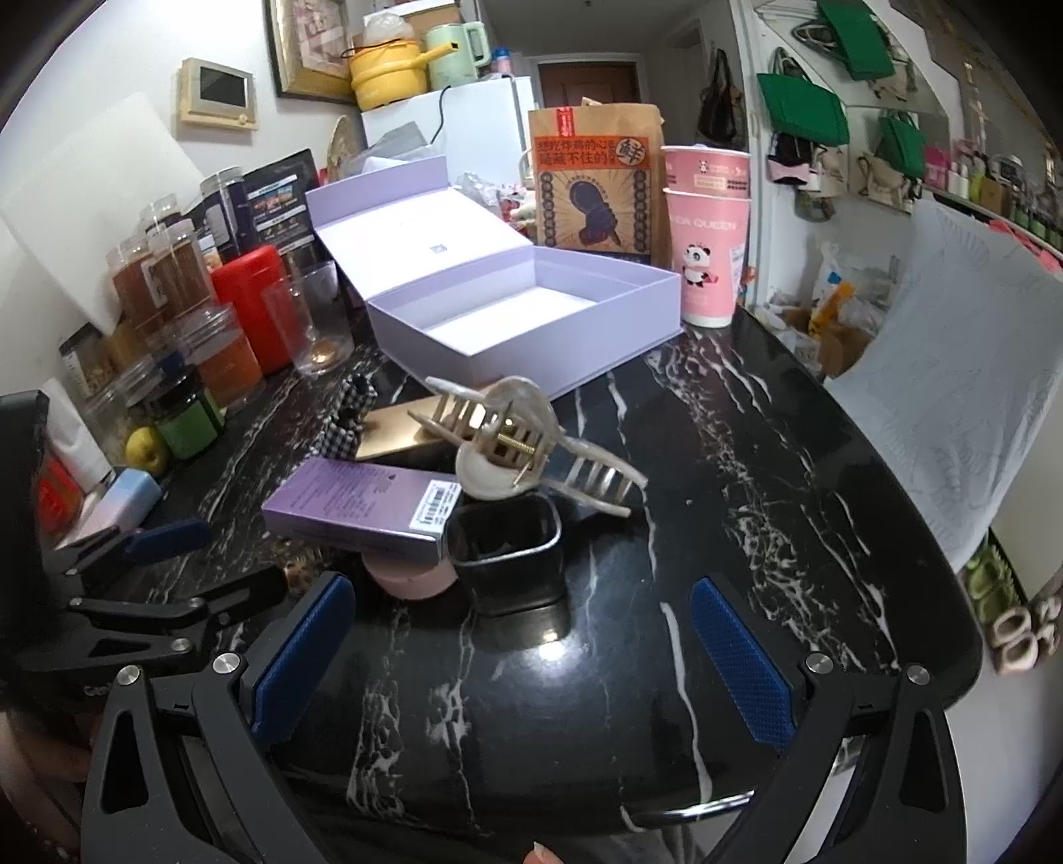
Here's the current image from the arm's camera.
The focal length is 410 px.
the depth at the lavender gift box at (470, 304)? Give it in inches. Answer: The depth is 17.9 inches.
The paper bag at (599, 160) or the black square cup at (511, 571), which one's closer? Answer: That's the black square cup.
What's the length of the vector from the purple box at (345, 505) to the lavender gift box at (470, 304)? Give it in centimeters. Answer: roughly 34.8 centimeters
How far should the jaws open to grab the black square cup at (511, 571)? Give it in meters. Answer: Close to 0.040 meters.
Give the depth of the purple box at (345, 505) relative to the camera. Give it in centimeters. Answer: Its depth is about 16.9 centimeters.
